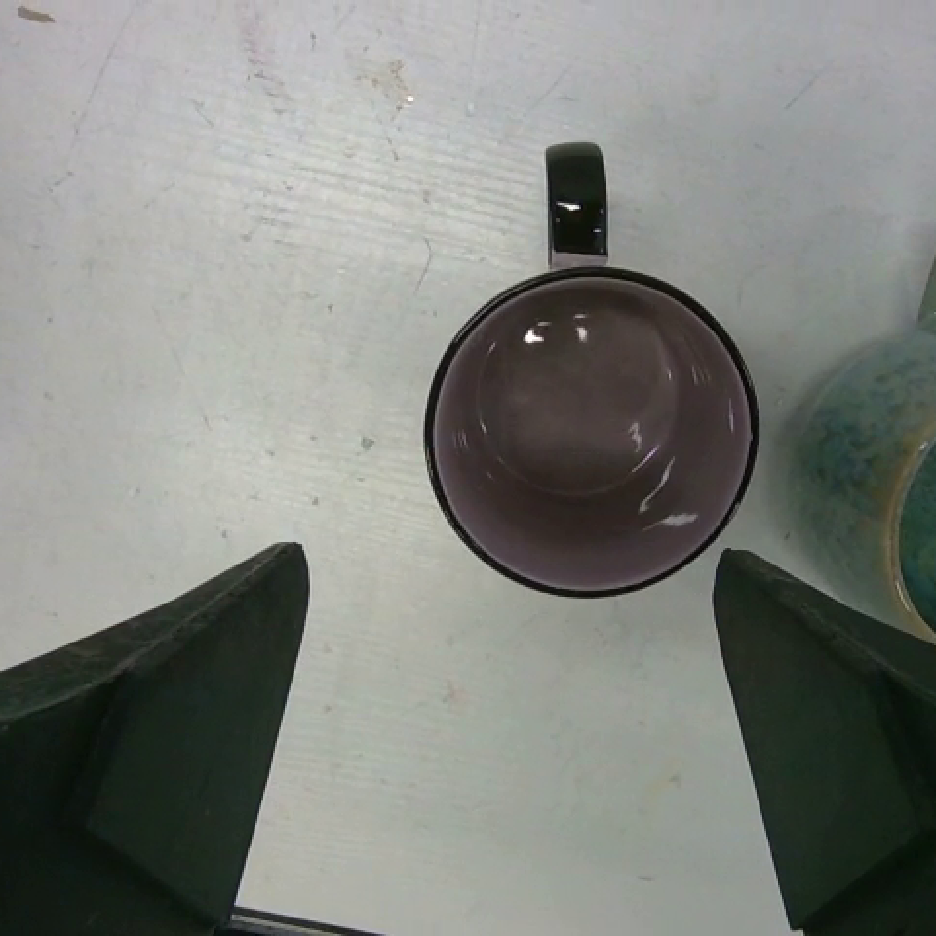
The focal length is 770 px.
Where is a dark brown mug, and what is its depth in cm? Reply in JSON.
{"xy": [591, 418], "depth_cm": 28.5}
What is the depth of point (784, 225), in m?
0.272
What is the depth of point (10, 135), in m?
0.269
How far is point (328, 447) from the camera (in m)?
0.293
